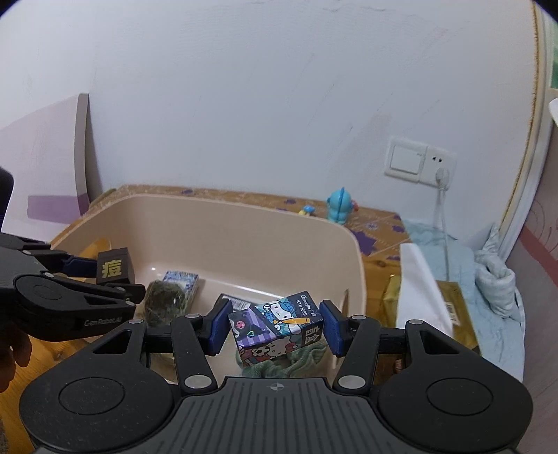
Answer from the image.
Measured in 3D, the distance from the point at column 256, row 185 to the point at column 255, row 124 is 14.4cm.
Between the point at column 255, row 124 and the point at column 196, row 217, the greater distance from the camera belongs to the point at column 255, row 124.
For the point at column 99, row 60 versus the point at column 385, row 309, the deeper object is the point at column 99, row 60.
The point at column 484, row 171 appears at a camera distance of 46.9cm.
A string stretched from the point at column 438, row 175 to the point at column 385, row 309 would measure 41.0cm.
